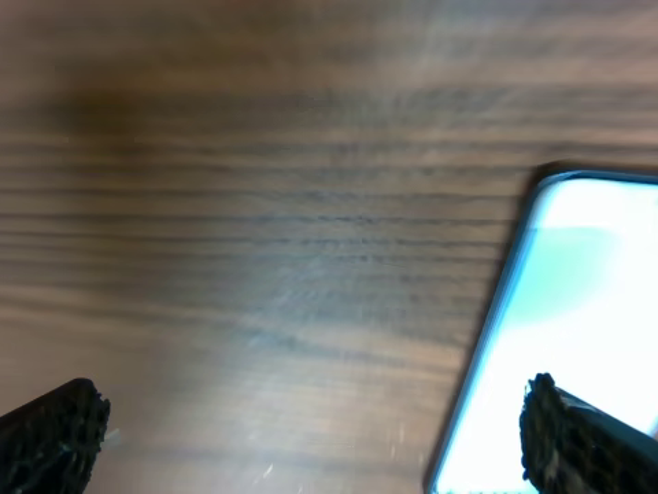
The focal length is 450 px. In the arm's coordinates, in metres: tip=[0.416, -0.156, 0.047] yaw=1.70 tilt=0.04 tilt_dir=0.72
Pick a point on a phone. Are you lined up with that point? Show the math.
Phone: at (624, 299)
Where the gripper would land: (312, 278)
Offset right in the image ≈ 0.095 m
Offset up in the image ≈ -0.002 m
Image right, in the arm's axes = (cos(yaw), sin(yaw)) = (cos(1.70), sin(1.70)) = (-0.129, 0.992)
Image up, in the arm's axes = (-sin(yaw), cos(yaw)) = (-0.992, -0.129)
Move = offset right * image right + offset up * image up = 0.095 * (-0.129, 0.992) + (-0.002) * (-0.992, -0.129) = (-0.010, 0.094) m
Target = tip + move = (0.416, -0.156) + (-0.010, 0.094) = (0.406, -0.062) m
Length of the move = sqrt((-0.010)^2 + 0.094^2) = 0.095 m
Lined up (within 0.02 m)? 0.095 >= 0.02, so no
